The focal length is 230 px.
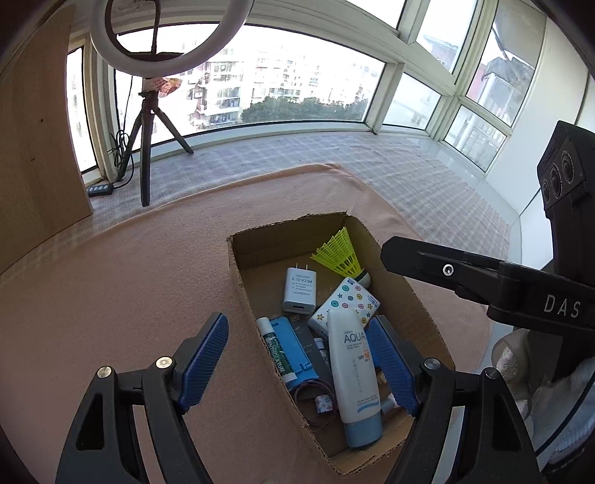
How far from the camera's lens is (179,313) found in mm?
231

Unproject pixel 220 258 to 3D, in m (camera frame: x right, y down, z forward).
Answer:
(-0.102, 0.006, 0.290)

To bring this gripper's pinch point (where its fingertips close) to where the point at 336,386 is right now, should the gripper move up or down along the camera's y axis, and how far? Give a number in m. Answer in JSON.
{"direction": "down", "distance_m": 0.087}

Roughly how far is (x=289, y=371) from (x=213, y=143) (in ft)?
1.67

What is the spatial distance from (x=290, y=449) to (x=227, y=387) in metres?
0.09

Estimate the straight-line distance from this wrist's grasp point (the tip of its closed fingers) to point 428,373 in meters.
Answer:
0.08

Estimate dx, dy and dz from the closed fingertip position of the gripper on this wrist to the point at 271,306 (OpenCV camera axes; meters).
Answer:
(-0.031, 0.025, 0.128)

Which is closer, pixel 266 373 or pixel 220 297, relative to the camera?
pixel 266 373

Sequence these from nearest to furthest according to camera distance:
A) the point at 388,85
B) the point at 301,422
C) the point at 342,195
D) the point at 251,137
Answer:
1. the point at 301,422
2. the point at 342,195
3. the point at 251,137
4. the point at 388,85

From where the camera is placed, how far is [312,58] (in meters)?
0.48

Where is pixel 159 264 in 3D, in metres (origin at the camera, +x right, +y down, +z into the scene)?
(-0.184, 0.013, 0.264)

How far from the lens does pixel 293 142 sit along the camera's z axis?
567mm

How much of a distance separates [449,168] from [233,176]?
0.95 m

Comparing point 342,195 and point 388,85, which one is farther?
point 388,85

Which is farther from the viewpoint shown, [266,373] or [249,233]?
[249,233]

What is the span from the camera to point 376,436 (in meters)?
0.16

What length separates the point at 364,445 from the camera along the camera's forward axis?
0.515 feet

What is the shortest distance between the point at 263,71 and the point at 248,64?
0.160 ft

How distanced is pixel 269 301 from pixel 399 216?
1.061ft

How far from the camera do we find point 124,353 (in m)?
0.18

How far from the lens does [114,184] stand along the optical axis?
33.8 centimetres

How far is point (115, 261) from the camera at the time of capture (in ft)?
0.81

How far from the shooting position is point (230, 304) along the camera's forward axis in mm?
254

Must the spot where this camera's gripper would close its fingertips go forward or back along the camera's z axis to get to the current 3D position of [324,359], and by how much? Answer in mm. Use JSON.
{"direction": "forward", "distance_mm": 87}

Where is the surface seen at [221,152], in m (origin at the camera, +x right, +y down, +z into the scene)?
(-0.177, -0.235, 0.469)

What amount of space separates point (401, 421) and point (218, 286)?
26.3 centimetres

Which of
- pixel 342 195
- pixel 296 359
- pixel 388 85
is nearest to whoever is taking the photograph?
pixel 296 359
